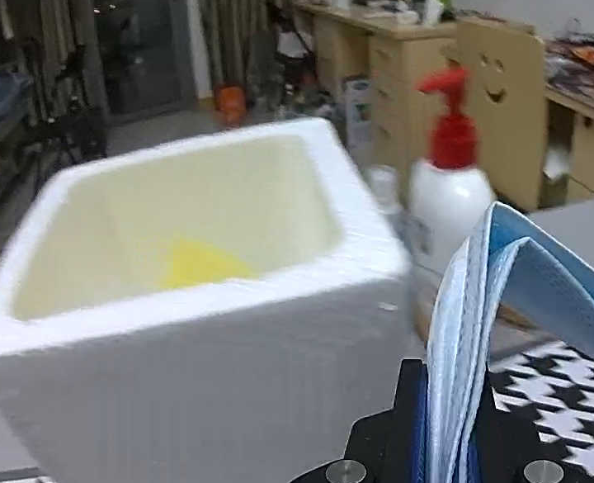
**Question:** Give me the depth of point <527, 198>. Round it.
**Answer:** ~43 in

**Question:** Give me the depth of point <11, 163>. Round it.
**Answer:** ~112 in

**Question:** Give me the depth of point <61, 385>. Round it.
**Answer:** ~7 in

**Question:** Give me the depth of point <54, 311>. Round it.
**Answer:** ~9 in

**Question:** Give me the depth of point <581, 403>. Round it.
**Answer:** ~11 in

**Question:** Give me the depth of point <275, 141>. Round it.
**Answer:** ~12 in

